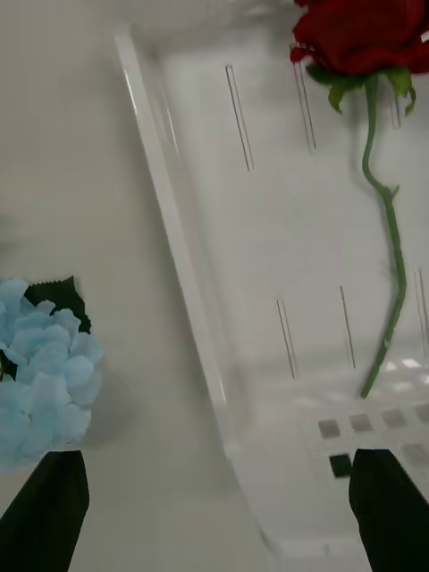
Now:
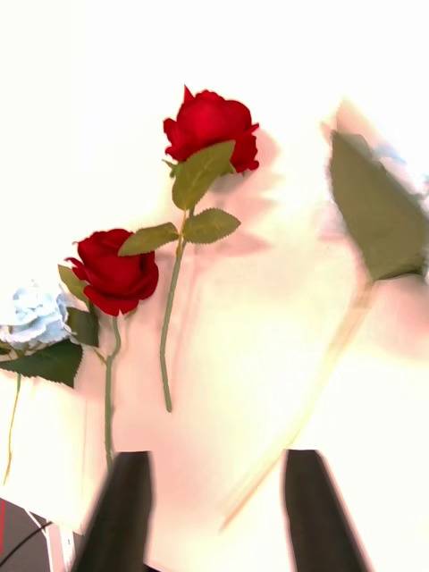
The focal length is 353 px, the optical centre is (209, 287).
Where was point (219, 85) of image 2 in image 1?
out of view
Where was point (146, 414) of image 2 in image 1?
out of view
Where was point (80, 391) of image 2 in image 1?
out of view
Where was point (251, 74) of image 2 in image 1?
out of view
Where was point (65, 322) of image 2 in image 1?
out of view
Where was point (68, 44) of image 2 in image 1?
out of view
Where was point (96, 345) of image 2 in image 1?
out of view
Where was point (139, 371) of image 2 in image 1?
out of view
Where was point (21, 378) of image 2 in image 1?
out of view
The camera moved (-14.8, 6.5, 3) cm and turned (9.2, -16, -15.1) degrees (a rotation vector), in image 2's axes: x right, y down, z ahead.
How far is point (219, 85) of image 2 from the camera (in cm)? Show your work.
In image 1: out of view, so can't triangulate
Estimated depth ≈ 35.1 cm
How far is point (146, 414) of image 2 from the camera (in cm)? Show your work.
In image 1: out of view, so can't triangulate
Estimated depth ≈ 38.3 cm
